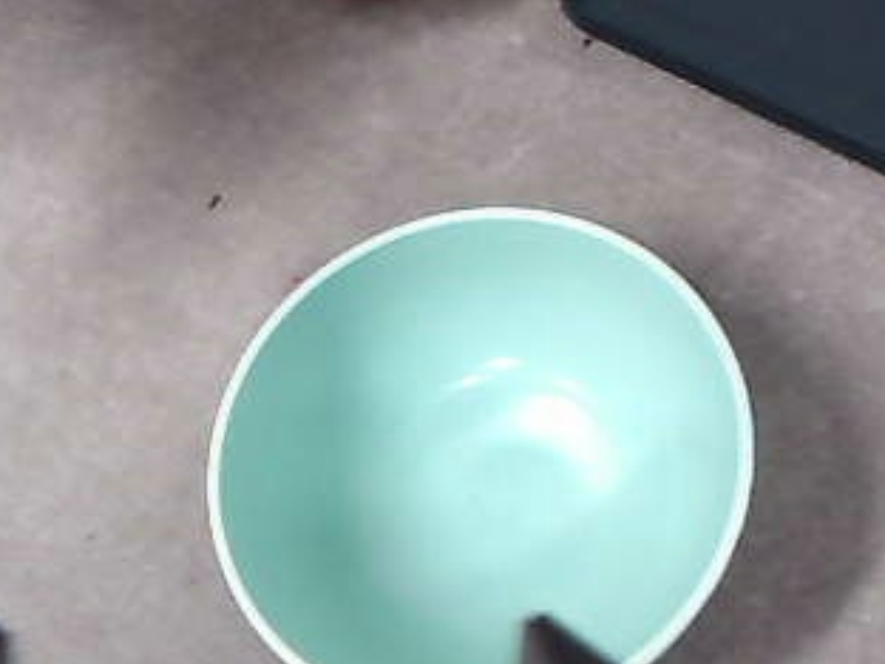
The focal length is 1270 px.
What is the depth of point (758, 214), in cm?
33.6
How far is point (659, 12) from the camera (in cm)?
36.6
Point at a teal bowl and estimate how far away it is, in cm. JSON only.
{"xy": [483, 427], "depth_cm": 33.5}
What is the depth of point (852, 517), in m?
0.297
